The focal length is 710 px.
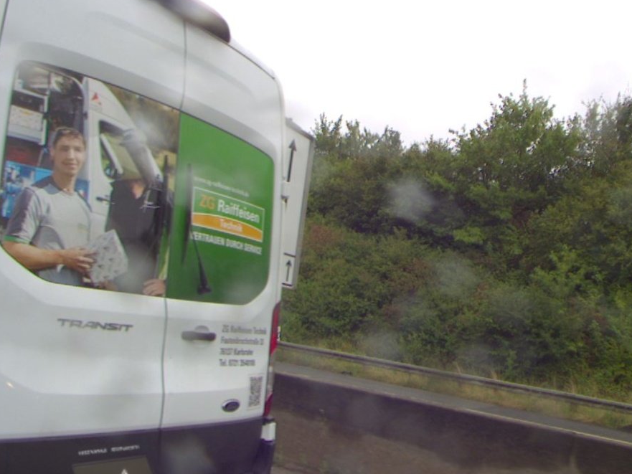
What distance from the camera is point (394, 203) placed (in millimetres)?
35857

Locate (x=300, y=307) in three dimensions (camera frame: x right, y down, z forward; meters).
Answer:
(-0.08, 0.37, 3.84)

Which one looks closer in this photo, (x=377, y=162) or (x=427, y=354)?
(x=427, y=354)

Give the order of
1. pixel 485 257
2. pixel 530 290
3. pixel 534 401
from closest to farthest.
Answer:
pixel 534 401 → pixel 530 290 → pixel 485 257

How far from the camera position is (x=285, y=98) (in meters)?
3.84

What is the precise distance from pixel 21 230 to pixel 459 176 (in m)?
35.7

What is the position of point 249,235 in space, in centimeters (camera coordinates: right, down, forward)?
(-32, 0, 352)

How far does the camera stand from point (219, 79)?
3.37 m

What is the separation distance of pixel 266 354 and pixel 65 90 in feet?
5.25

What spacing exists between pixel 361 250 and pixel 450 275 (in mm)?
5166

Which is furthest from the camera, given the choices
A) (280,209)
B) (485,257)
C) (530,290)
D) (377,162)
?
(377,162)

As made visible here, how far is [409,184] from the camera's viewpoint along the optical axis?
117 ft

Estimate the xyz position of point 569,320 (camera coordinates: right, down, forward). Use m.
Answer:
(9.71, 3.05, 26.43)

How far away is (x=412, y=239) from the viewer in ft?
117

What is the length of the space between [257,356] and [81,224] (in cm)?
118

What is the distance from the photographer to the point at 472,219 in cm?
3564

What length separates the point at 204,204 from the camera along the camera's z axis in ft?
10.8

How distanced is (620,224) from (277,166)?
96.2 ft

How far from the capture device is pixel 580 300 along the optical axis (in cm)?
2782

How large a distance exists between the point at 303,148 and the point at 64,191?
1605mm

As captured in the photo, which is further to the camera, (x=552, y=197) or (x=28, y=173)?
(x=552, y=197)

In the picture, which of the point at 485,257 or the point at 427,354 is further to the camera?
the point at 485,257

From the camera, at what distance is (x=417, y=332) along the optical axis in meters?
29.9
